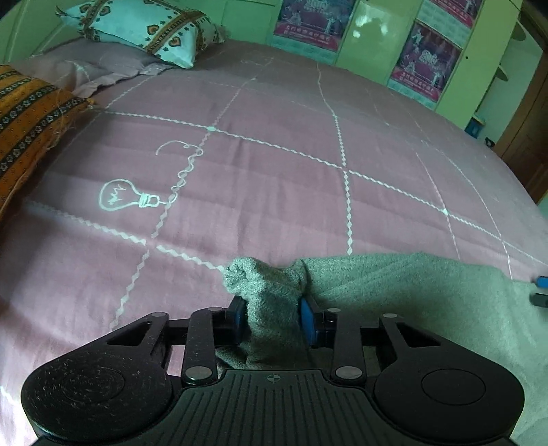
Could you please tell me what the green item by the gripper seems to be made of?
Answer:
It seems to be made of soft fabric.
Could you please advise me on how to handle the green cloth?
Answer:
Grip a fold of it gently and lift slowly so that it doesn't snag or pull other things along.
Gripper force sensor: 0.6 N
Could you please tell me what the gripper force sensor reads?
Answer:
The gripper force sensor reads 0.6 N.
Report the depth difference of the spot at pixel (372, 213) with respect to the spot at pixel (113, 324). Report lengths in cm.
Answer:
11.5 centimetres behind.
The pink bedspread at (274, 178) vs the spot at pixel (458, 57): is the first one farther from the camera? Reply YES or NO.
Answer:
NO
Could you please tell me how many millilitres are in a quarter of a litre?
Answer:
250 millilitres
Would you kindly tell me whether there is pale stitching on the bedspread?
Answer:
Yes, lines of pale stitching run across the bedspread.
